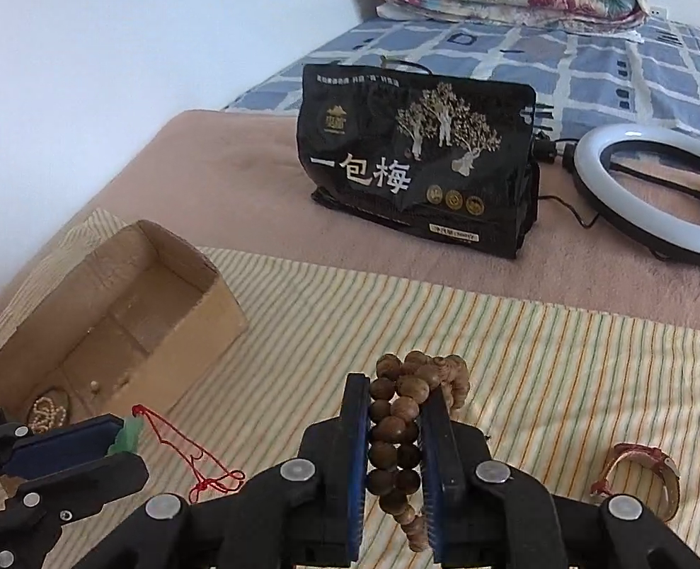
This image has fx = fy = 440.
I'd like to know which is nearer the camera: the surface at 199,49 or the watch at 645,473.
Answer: That would be the watch at 645,473.
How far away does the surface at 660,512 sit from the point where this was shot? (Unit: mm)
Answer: It's roughly 192 millimetres from the lens.
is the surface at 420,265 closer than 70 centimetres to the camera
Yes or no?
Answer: Yes
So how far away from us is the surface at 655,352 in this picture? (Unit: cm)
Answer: Estimated at 26 centimetres.
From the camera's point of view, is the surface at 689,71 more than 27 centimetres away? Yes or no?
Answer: Yes
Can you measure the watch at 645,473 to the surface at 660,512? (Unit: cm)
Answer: roughly 3 centimetres
